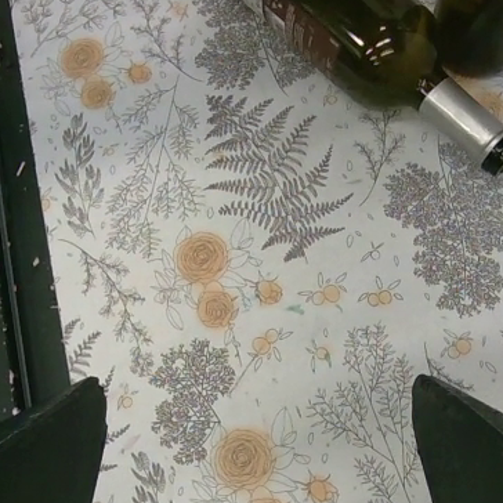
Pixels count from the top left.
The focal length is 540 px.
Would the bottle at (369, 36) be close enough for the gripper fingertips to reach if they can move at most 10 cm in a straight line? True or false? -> False
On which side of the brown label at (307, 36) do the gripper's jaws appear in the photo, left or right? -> Left
